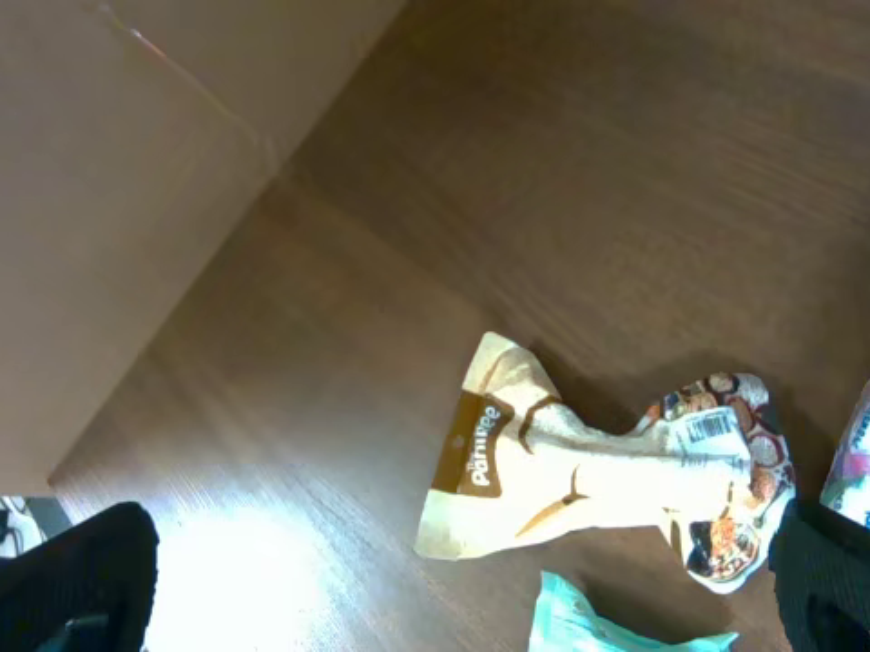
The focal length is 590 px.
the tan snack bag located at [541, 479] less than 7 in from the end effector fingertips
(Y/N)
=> N
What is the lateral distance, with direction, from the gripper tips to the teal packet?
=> 1.6 in to the right
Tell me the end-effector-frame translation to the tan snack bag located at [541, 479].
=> 1.3 in to the right, 6.7 in down and 8.4 in forward
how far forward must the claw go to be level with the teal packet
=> 6.3 in
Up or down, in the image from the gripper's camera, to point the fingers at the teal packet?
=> down
